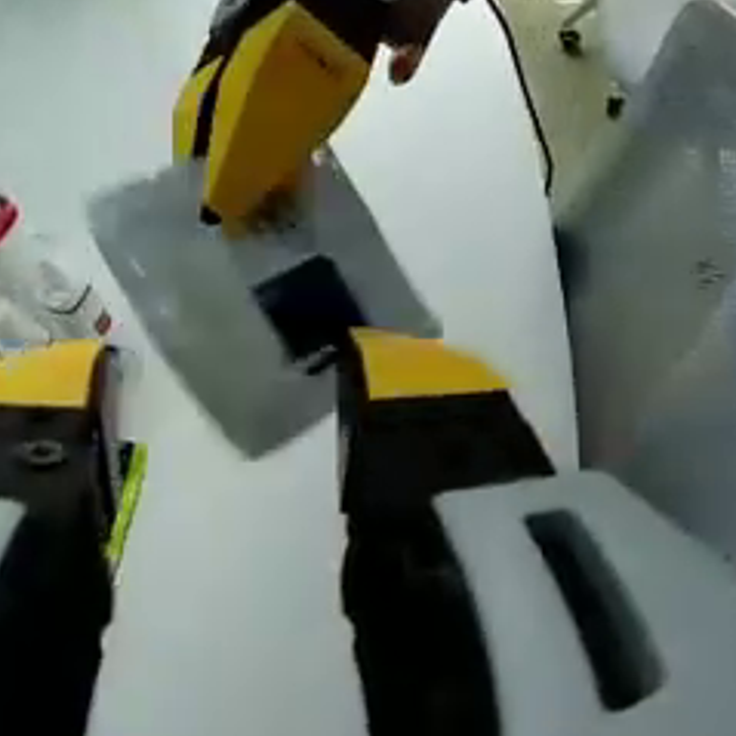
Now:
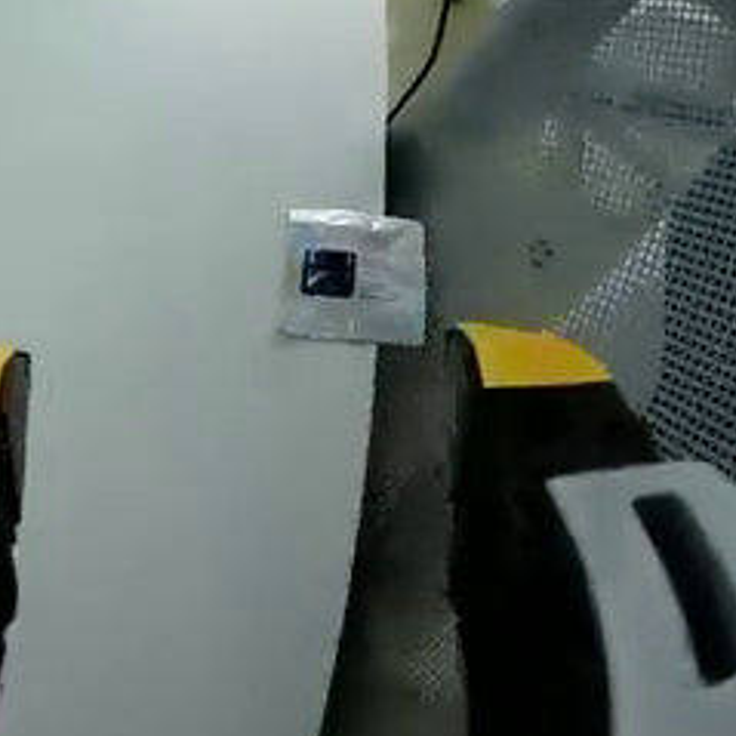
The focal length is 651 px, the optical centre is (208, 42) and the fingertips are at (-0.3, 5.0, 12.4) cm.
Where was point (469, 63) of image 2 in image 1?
[597, 170]
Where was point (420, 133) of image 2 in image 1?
[575, 227]
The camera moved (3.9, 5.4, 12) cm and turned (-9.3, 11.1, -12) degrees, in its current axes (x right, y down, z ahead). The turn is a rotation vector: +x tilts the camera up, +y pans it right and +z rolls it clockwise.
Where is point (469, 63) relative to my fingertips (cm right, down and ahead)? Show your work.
In image 1: (597, 170)
Lens distortion: too large to triangulate
Depth by eye ≈ 29.0 cm
Right of the camera ≈ 12.3 cm
Down from the camera ≈ 1.0 cm
Offset = (right, down, depth) - fingertips = (12.3, 1.0, 29.0) - (-0.3, 5.0, 12.4) = (12.6, -4.0, 16.6) cm
Would closing now pinch that exact spot? no
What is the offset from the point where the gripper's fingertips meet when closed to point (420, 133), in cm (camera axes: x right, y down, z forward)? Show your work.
In image 1: (575, 227)
Lens distortion: too large to triangulate
Depth by eye ≈ 31.2 cm
Right of the camera ≈ 10.6 cm
Down from the camera ≈ 4.6 cm
Offset = (right, down, depth) - fingertips = (10.6, 4.6, 31.2) - (-0.3, 5.0, 12.4) = (10.9, -0.4, 18.8) cm
Would closing now pinch that exact spot? no
